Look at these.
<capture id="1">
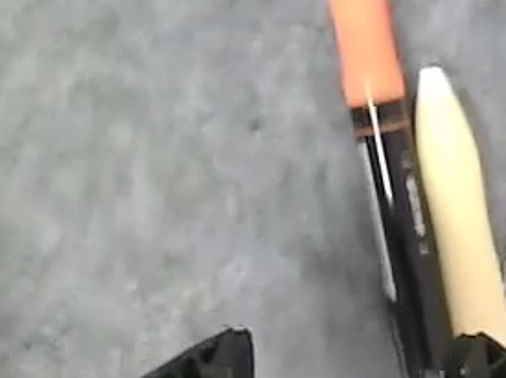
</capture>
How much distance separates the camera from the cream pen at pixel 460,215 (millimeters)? ~145mm
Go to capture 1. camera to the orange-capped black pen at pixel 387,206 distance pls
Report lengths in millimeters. ~145mm
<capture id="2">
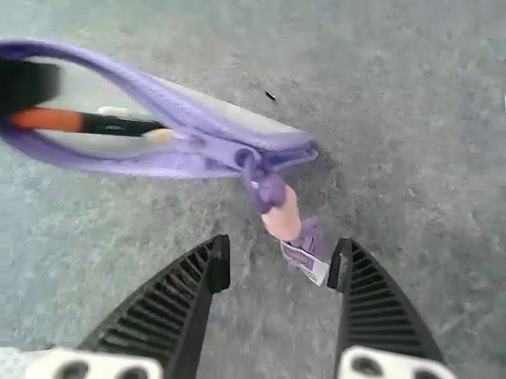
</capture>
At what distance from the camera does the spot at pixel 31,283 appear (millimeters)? ~319mm
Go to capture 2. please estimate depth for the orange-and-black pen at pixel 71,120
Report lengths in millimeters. ~164mm
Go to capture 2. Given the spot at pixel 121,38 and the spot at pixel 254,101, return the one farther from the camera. the spot at pixel 121,38
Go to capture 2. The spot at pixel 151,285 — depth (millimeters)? ~99mm
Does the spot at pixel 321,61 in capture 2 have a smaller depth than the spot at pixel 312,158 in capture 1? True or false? false
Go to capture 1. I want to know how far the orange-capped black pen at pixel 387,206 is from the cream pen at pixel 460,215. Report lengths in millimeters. ~13mm
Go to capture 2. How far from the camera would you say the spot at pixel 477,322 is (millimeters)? ~239mm
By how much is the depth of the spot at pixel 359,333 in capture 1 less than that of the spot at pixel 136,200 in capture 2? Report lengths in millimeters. 173mm
